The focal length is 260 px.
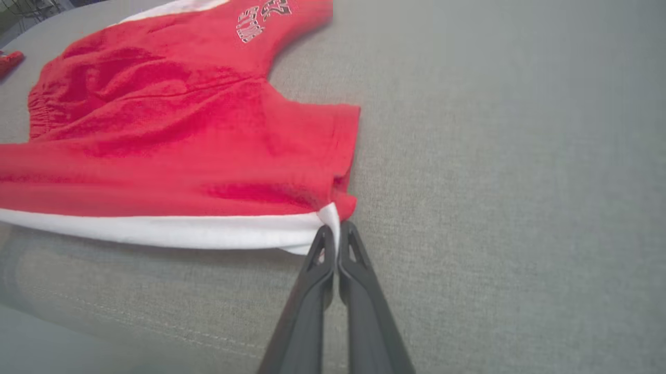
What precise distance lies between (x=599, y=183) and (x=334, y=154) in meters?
0.167

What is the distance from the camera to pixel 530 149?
6.53 inches

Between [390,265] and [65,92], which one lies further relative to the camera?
[65,92]

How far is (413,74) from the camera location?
203 mm

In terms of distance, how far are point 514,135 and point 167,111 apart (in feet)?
0.854

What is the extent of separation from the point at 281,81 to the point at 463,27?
17.5 centimetres

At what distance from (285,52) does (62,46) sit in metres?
0.322

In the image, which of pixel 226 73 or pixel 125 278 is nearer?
pixel 125 278

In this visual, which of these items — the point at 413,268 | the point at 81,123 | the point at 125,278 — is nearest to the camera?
the point at 413,268

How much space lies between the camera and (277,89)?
21.1 centimetres

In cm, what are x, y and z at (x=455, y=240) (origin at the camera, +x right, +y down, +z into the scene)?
(7.2, 1.8, 14.8)

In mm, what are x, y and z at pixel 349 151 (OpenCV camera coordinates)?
(12, -38, 169)

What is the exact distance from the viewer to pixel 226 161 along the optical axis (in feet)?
0.587

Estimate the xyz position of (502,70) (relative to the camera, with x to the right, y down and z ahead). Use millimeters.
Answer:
(136, -110, 199)

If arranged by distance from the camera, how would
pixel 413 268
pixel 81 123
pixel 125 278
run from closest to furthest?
1. pixel 413 268
2. pixel 125 278
3. pixel 81 123

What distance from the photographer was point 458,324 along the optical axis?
13.1cm

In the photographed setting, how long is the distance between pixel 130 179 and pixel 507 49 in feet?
1.021

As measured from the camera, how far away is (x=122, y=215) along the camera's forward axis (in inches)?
6.41

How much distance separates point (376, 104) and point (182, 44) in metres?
0.199

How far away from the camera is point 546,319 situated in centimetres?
12.6

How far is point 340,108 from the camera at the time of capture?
0.608 ft

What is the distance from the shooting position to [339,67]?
21.5 cm
